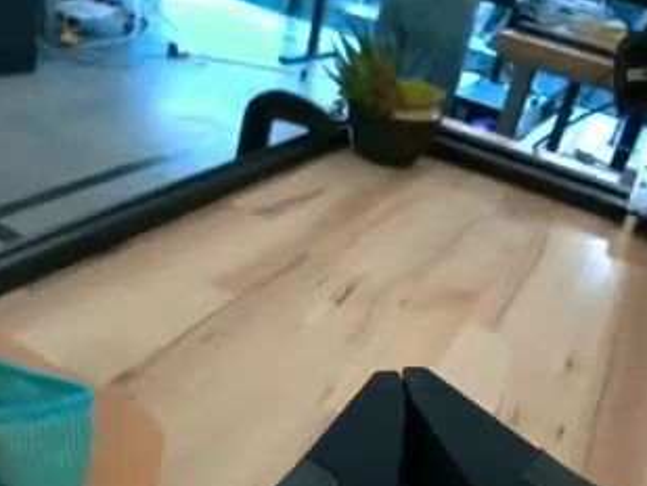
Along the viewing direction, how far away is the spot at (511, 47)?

Around 1.951 m

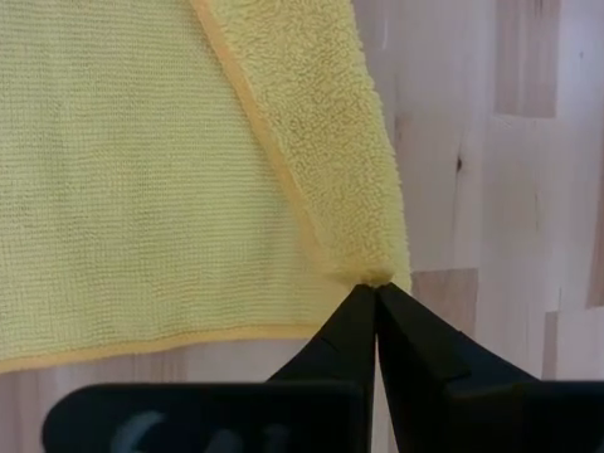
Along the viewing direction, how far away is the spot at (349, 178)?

Around 0.145 m

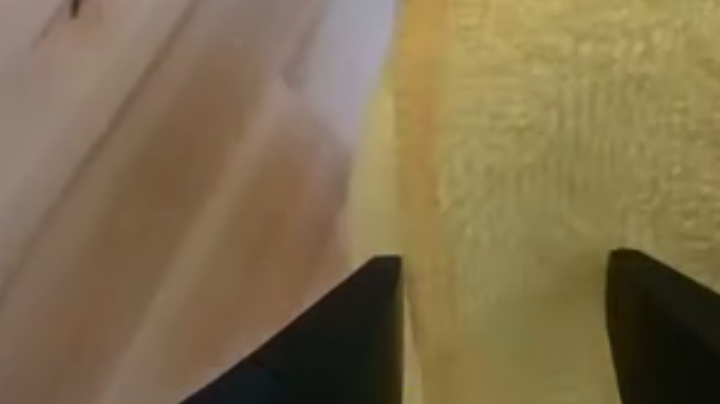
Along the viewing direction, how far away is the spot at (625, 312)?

Around 0.094 m

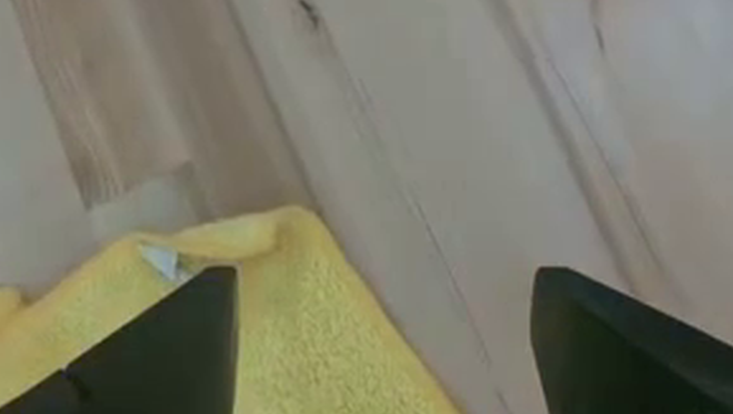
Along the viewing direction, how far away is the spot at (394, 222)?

Around 0.266 m

